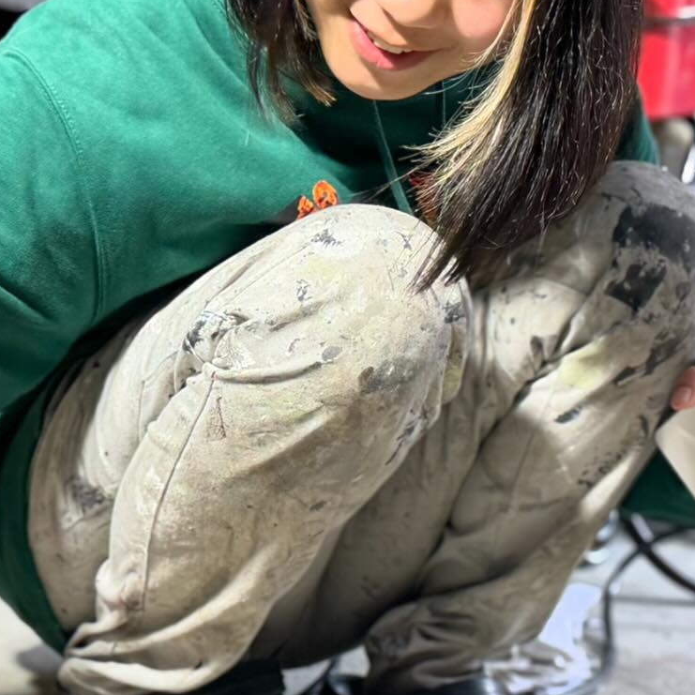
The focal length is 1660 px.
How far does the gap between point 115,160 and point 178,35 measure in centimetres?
10

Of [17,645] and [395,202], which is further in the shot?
[17,645]

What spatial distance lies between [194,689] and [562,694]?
0.41m

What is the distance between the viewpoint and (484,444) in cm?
108

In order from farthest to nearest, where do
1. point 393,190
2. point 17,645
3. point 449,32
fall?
point 17,645 → point 393,190 → point 449,32

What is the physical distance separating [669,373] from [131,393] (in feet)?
1.14

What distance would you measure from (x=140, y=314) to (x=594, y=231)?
0.95ft

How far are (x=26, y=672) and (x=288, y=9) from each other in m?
0.56

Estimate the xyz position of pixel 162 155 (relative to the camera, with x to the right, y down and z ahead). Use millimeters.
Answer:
(-107, -111, 954)

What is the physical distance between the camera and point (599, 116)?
93cm

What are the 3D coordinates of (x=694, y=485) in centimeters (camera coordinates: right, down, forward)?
(22, 9, 108)

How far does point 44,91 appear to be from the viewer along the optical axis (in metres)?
0.92

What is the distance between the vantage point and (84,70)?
3.07 feet

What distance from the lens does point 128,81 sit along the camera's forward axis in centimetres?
95

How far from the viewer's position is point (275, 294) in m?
0.90

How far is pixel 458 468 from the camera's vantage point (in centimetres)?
107

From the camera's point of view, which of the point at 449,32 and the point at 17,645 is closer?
the point at 449,32

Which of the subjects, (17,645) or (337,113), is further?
(17,645)

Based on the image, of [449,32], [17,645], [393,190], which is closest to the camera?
[449,32]

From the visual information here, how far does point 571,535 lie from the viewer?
1109mm

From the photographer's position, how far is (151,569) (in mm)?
972

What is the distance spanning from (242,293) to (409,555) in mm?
270

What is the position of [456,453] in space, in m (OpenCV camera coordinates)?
(0.07, 0.07, 1.07)
